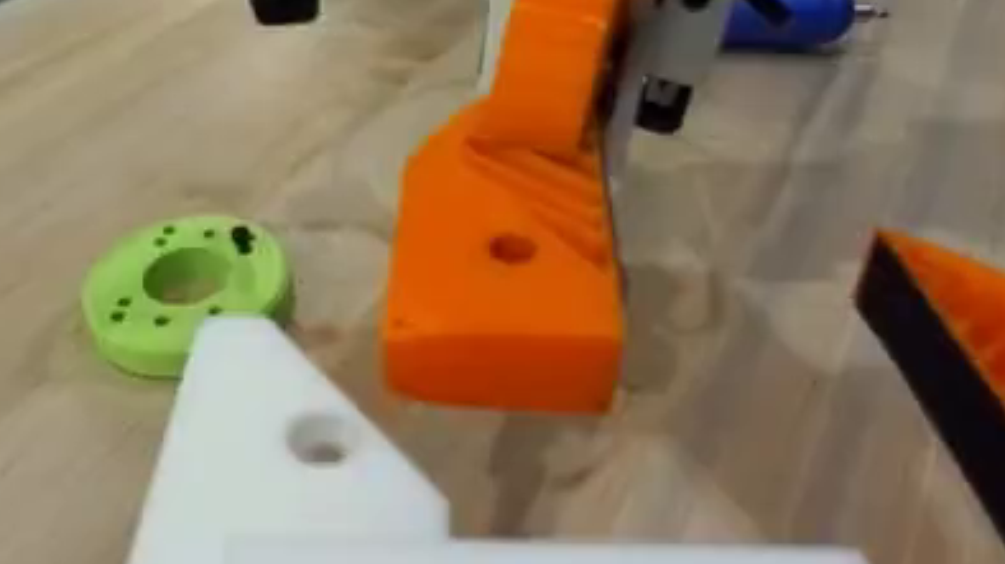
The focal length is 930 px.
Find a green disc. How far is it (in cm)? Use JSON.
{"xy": [202, 266], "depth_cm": 42.9}
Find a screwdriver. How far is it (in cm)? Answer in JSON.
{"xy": [820, 3], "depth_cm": 58.2}
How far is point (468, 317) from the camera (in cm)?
14.7
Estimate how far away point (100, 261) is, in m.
0.448
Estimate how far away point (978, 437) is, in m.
0.135
